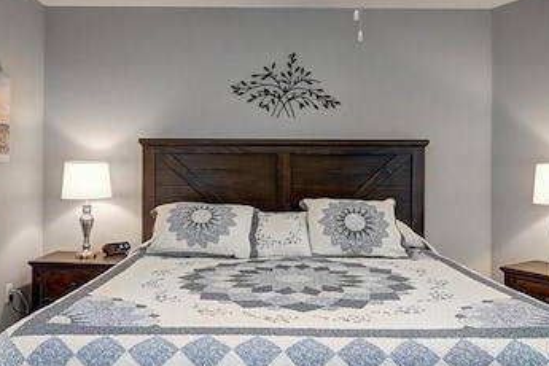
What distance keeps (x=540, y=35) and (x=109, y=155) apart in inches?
128

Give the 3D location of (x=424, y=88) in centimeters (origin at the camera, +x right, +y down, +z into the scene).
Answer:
(114, -73, 417)

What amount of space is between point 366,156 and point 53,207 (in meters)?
2.42

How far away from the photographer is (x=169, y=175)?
4028 millimetres

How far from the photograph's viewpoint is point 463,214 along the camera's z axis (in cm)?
420

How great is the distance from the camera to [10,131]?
3571 mm

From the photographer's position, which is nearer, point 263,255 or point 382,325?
point 382,325

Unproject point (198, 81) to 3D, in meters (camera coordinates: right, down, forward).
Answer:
(-0.59, -0.77, 4.11)

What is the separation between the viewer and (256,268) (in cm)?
288

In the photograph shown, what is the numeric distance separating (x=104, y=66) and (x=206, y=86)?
0.79 meters

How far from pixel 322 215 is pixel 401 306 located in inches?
55.3

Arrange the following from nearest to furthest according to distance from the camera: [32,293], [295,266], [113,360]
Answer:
[113,360], [295,266], [32,293]

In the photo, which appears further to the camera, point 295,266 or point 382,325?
point 295,266

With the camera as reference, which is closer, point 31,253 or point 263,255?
point 263,255

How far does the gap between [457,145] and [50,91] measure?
124 inches

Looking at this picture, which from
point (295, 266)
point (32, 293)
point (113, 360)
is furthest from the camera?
point (32, 293)

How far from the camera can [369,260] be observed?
3.14 metres

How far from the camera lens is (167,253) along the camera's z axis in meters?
3.26

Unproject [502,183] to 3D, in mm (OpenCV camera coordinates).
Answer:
(1718, 5, 4129)

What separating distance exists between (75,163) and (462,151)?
9.39ft

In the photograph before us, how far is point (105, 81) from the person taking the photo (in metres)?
4.10

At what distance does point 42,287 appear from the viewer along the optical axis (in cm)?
350

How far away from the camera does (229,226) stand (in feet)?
10.9
